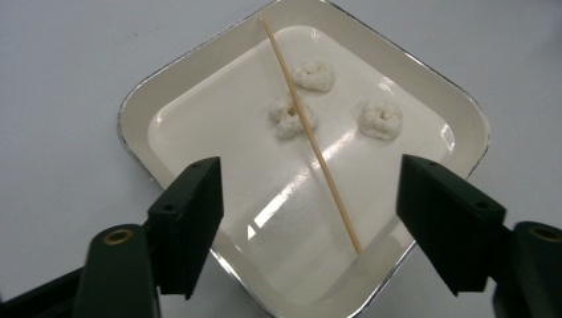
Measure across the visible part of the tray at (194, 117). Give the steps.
Physical span ≈ 15.0 cm
Opposite edges: (207, 42), (411, 246)
Span in pixels = √((411 - 207)² + (246 - 42)²) = 288 px
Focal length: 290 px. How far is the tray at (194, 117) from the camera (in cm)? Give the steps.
Depth = focal length × physical span / span in pixels = 290 × 15.0 / 288 = 15.1 cm
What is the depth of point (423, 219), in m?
0.083
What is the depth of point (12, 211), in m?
0.138
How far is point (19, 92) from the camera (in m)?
0.168
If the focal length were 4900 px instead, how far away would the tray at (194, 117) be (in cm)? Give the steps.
Depth = focal length × physical span / span in pixels = 4900 × 15.0 / 288 = 255.2 cm
